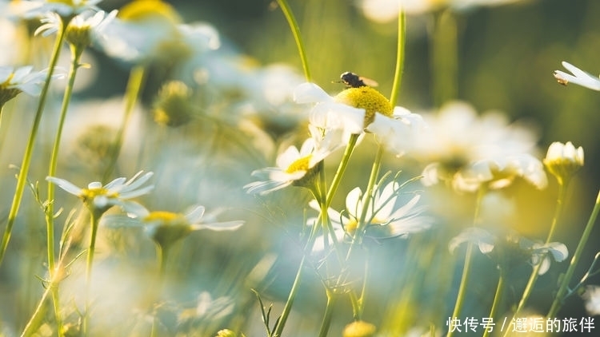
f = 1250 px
In this photo, of the blurred flower seen at (476,150) and the yellow flower center seen at (366,101), the one closer to the camera is the yellow flower center.
In camera coordinates, the black fly has a depth of 241mm.
The daisy flower seen at (171,224) is at a depth of 207mm.
The depth of the thin green stem seen at (548,239) is 221mm.
